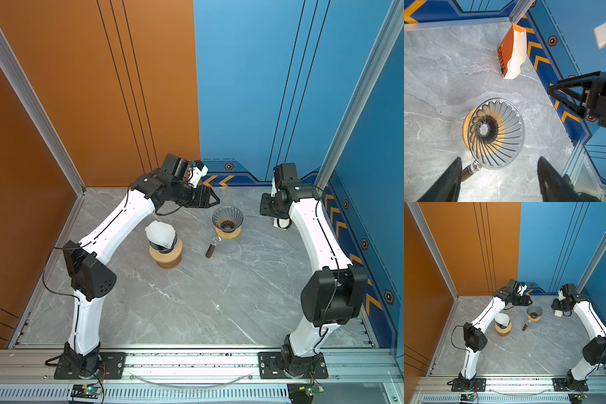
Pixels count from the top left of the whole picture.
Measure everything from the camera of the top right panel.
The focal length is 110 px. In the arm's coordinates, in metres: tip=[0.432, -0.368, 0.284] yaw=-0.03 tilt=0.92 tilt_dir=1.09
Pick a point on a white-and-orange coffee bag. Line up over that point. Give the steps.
White-and-orange coffee bag: pixel (512, 54)
Going straight down, the gripper lands at: (450, 148)
Gap right in the image ≈ 0.145 m
Gap up in the image ≈ 0.276 m
Image right, in the arm's axes = (cos(yaw), sin(yaw)) = (cos(-0.03), sin(-0.03)) = (1.000, -0.030)
Image up, in the arm's axes = (-sin(yaw), cos(yaw)) = (0.030, 1.000)
Move = gap right × image right + gap up × image up = 0.145 × (1.000, -0.030) + 0.276 × (0.030, 1.000) = (0.153, 0.272) m
New position = tip + move = (0.432, -0.368) + (0.153, 0.272) = (0.585, -0.096) m
Length of the move = √(0.153² + 0.272²) = 0.312 m
Lined up before the move (within 0.02 m)? 0.312 ≥ 0.02, so no
